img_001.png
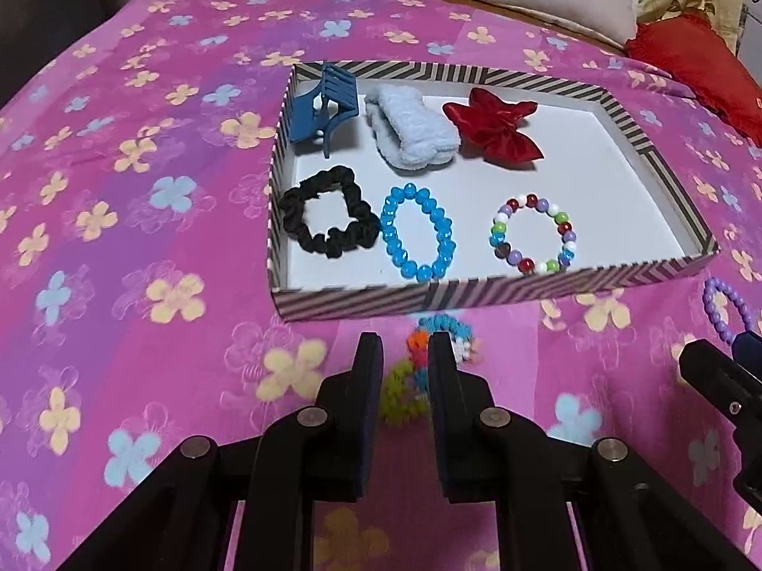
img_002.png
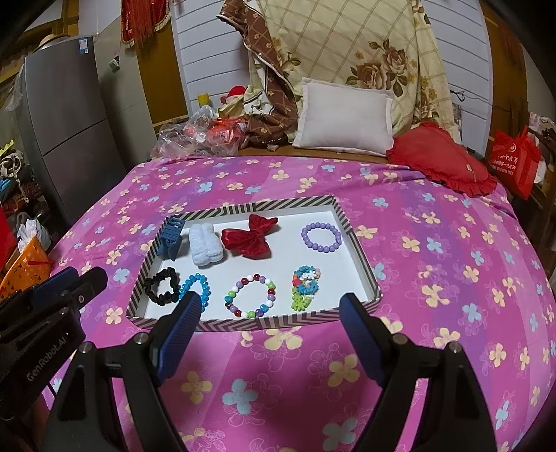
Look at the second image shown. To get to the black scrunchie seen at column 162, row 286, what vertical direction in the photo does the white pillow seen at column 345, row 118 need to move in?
down

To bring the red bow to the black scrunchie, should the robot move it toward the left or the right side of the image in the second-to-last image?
left

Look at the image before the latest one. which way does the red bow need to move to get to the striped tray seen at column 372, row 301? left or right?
left

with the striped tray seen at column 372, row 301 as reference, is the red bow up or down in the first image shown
up

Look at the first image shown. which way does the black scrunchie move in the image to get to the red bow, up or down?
up

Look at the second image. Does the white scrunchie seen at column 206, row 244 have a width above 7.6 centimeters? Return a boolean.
false

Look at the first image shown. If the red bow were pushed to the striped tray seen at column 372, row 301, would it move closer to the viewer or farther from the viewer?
closer

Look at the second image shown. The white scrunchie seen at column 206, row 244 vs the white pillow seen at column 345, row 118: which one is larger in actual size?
white pillow

